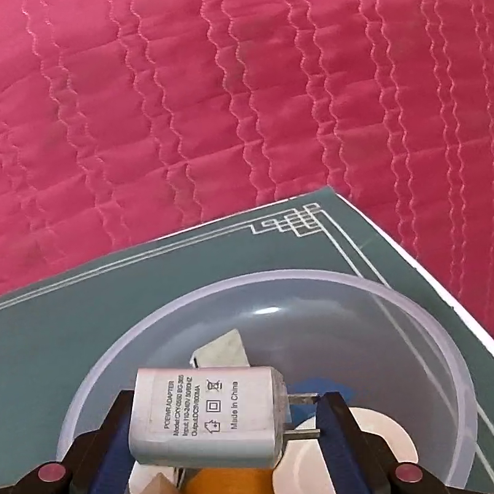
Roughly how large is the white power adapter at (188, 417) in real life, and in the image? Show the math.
True span: about 4.6 cm
Edges: (131, 417), (288, 417)
Apparent span = 288 - 131 = 157 px
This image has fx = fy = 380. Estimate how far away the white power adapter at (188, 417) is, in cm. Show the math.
Depth = focal length * true span / apparent span = 380 * 4.6 / 157 = 11.1 cm
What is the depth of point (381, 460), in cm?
7.9
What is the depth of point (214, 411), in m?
0.10
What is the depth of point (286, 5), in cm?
34.5
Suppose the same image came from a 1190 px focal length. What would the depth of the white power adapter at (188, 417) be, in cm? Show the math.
Depth = focal length * true span / apparent span = 1190 * 4.6 / 157 = 34.9 cm
